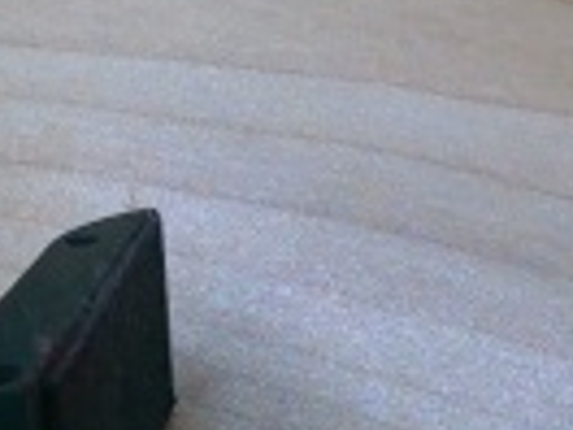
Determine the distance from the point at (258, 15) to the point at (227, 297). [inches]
About 1.8 in apart.
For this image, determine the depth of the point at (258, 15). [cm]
Estimated at 13.8 cm.
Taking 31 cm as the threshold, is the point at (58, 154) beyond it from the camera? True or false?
false
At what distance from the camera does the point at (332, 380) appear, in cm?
Maybe 11.0 cm.
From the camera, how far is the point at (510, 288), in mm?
Approximately 114 mm.
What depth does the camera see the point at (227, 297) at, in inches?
Roughly 4.6 in from the viewpoint.
